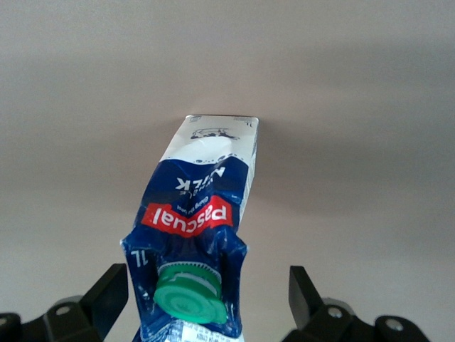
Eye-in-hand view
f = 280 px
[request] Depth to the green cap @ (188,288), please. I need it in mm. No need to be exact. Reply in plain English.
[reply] The distance from the camera to the green cap @ (188,288) is 115 mm.
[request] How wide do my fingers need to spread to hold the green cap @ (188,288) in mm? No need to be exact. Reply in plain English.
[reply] A gripper closing on the green cap @ (188,288) needs an opening of about 29 mm.
